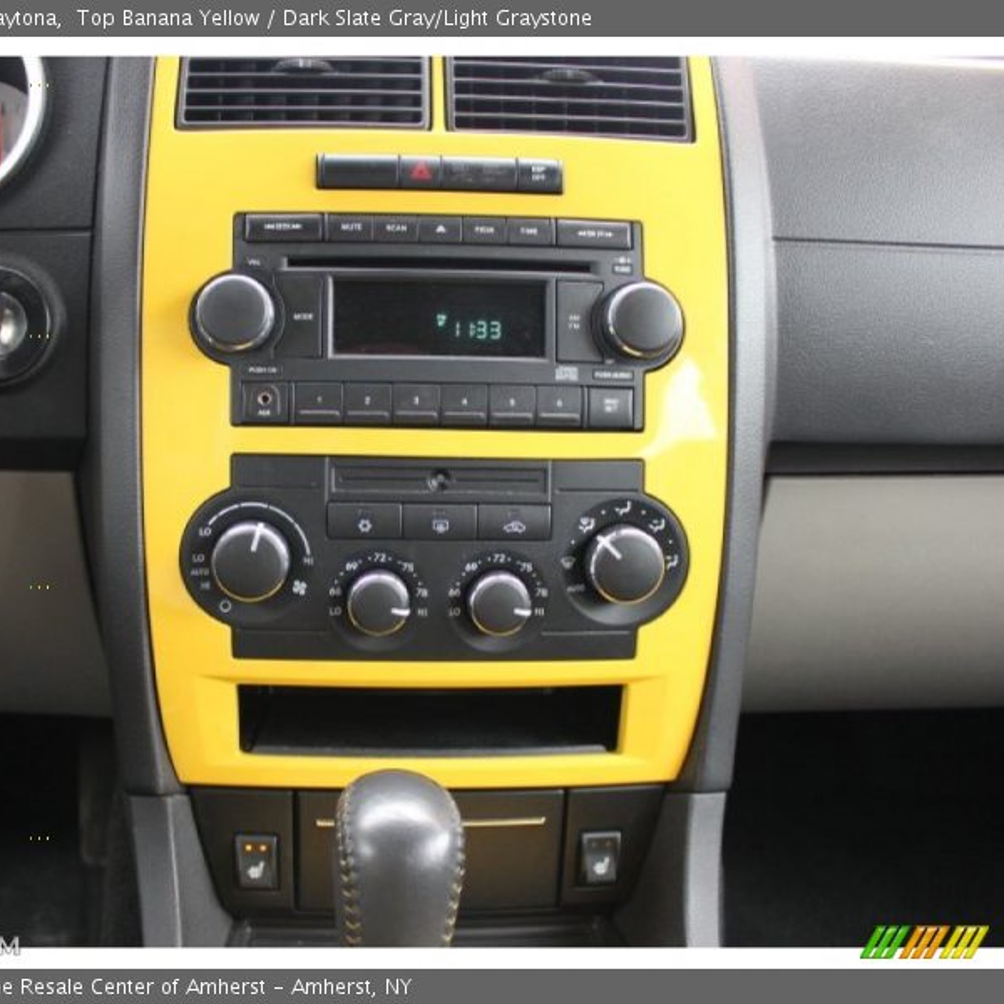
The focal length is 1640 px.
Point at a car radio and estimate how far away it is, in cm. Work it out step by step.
Location: (437, 320)
Endpoints: (189, 317), (681, 327)
Span in pixels = √((681 - 189)² + (327 - 317)²) = 492 px
True span ≈ 21.8 cm
Distance from the camera = focal length × true span / span in pixels = 1640 × 21.8 / 492 = 72.7 cm
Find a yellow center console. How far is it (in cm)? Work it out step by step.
Location: (432, 445)
Endpoints: (432, 64), (432, 772)
Span in pixels = 772 - 64 = 708 px
True span ≈ 31.5 cm
Distance from the camera = focal length × true span / span in pixels = 1640 × 31.5 / 708 = 73.0 cm
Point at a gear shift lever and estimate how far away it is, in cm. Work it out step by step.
Location: (397, 862)
Endpoints: (395, 770), (399, 946)
Span in pixels = √((399 - 395)² + (946 - 770)²) = 176 px
True span ≈ 7.0 cm
Distance from the camera = focal length × true span / span in pixels = 1640 × 7.0 / 176 = 65.2 cm
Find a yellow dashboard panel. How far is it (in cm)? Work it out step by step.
Location: (211, 435)
Endpoints: (432, 64), (452, 787)
Span in pixels = √((452 - 432)² + (787 - 64)²) = 723 px
True span ≈ 32.3 cm
Distance from the camera = focal length × true span / span in pixels = 1640 × 32.3 / 723 = 73.3 cm
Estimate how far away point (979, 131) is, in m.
0.791
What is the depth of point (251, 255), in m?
0.725
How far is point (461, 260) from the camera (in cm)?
73.2
